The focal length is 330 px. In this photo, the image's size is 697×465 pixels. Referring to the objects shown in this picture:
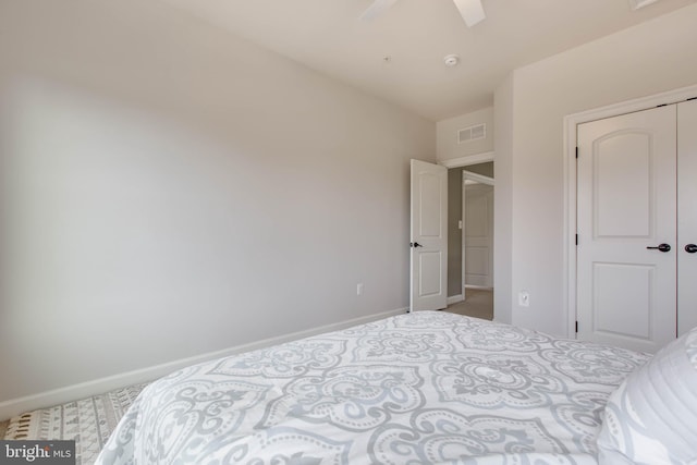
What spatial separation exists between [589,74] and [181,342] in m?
3.92

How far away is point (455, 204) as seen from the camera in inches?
204

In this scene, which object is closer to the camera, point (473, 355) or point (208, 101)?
point (473, 355)

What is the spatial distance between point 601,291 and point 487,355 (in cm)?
230

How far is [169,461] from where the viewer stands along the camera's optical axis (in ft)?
2.24

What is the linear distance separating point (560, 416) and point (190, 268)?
2373 mm

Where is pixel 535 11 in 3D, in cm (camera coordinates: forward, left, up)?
(239, -134, 159)

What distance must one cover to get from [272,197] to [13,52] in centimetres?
175

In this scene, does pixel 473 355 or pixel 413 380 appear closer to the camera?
pixel 413 380

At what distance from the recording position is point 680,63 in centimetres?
242

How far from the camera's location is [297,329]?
3.08 m

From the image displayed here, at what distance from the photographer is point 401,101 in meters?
3.96

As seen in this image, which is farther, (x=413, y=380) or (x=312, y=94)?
(x=312, y=94)

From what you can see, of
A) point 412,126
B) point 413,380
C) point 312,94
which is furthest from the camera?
point 412,126

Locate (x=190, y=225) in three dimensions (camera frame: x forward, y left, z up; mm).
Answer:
(2449, 1167, 48)

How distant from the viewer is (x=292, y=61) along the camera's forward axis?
121 inches

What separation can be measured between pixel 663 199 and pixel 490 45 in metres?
1.79

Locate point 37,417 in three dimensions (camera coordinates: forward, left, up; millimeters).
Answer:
(1843, 1722, -1026)

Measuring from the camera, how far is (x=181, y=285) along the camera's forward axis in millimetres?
2412

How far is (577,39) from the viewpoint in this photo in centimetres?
275

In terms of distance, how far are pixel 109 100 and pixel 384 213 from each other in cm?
270

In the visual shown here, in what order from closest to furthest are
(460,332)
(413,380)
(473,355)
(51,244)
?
(413,380), (473,355), (460,332), (51,244)

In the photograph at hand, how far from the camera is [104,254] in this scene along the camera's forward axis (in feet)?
6.92
